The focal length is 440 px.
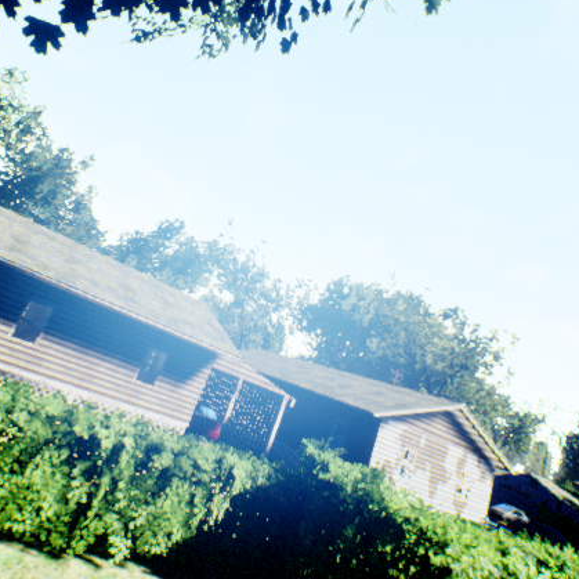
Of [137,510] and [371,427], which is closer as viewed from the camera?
[137,510]

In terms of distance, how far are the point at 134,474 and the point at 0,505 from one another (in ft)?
7.04

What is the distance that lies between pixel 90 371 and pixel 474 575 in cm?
1553

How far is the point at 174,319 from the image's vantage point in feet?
63.5

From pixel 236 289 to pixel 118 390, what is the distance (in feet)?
157

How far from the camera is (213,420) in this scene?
24.3 metres

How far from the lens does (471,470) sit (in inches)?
1069

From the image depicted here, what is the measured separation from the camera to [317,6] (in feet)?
22.3

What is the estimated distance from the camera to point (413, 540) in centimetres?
715

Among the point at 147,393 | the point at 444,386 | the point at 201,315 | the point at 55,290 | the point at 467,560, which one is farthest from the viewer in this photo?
the point at 444,386

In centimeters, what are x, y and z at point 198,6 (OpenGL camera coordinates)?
(-185, 573, -824)

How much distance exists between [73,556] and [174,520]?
175cm

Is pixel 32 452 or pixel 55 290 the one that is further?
pixel 55 290

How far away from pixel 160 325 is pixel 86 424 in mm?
9408

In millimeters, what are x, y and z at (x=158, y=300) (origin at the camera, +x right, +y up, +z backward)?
(-6159, -418, -20621)

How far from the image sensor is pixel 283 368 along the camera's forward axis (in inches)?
1293

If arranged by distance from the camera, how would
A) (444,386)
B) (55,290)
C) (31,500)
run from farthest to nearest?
1. (444,386)
2. (55,290)
3. (31,500)

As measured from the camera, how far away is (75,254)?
64.5ft

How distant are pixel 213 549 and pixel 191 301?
1565 cm

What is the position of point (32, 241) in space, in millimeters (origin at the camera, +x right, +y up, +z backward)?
(-10749, 2074, -17944)

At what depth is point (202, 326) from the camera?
20867mm

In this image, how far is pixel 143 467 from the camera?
9.59 metres
